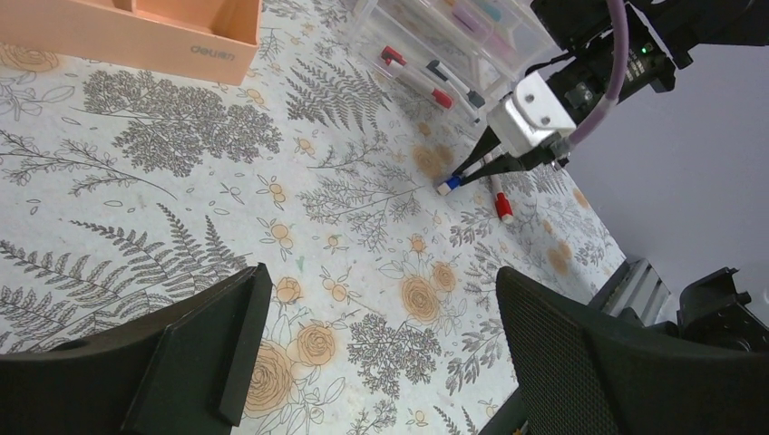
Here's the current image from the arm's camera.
Q1. In order to align with the red marker at pixel <402, 72>, should the arm translate left or right?
a. right
b. left
A1. a

Q2. How far must you still advance to be level with the red marker at pixel <402, 72>?
a. 155.5cm
b. 17.7cm
c. 75.4cm
d. 36.5cm
A2. d

